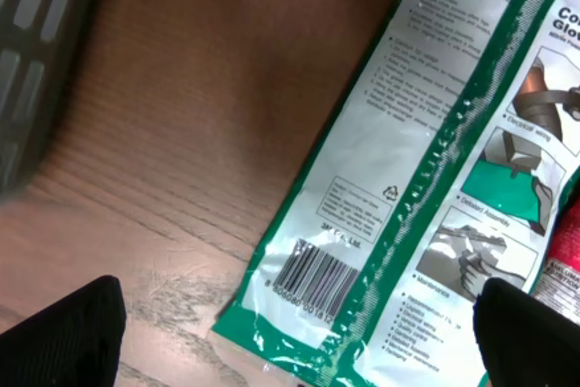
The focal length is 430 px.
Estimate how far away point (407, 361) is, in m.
0.221
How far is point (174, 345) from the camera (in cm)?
23.2
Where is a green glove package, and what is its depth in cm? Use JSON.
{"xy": [515, 44], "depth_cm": 22.0}
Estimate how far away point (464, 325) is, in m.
0.221
